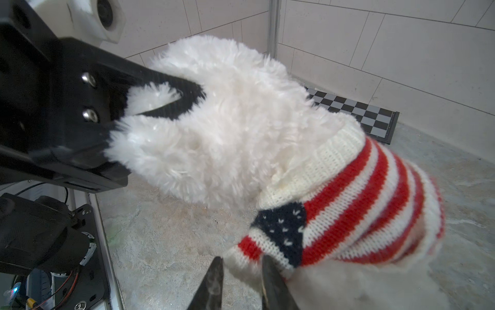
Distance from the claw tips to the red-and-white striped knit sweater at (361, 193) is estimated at 7.1 cm.
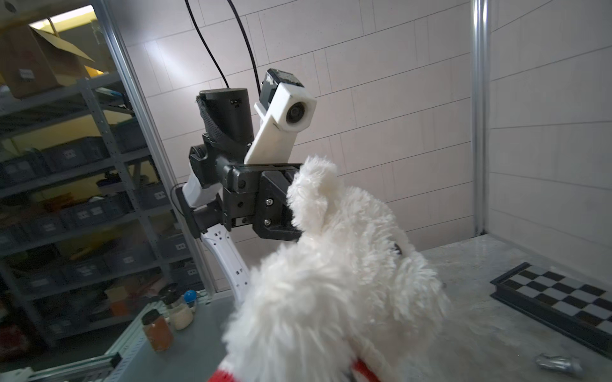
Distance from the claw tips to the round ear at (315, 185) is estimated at 7.7 cm.
